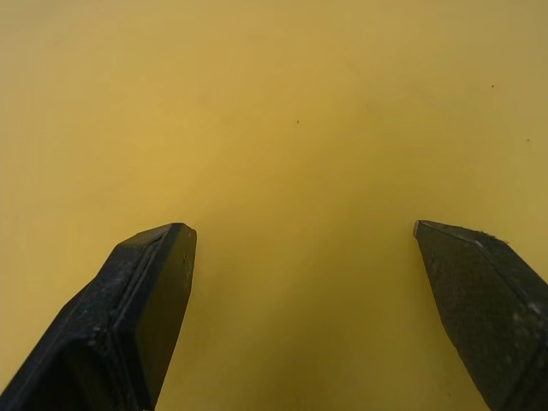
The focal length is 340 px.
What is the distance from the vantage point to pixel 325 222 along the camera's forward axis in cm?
11.5

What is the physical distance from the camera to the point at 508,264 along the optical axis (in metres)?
0.066

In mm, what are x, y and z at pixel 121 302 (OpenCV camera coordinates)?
(-28, 17, 60)

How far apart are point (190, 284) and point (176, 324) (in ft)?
0.042

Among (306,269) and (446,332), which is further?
(306,269)

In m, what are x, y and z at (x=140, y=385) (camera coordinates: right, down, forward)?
(-0.025, 0.033, 0.061)

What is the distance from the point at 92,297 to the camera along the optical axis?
6.2 cm

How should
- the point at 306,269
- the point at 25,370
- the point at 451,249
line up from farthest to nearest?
the point at 306,269 → the point at 451,249 → the point at 25,370

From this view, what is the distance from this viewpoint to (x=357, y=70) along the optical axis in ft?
0.487

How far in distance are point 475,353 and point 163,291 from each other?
6.7 centimetres

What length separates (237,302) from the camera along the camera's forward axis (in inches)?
3.97

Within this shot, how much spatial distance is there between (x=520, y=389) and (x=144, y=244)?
0.079 meters

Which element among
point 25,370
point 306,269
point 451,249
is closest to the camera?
point 25,370

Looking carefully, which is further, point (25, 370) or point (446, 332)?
point (446, 332)

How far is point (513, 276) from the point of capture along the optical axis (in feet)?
0.207

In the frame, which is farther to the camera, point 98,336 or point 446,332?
point 446,332

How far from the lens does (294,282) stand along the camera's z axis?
0.104 metres

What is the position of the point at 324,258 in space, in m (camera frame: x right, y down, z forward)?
(0.016, 0.017, 0.108)

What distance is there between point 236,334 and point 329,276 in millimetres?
33

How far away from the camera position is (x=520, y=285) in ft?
0.200

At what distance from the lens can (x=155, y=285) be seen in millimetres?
65

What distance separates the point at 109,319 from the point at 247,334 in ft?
0.145
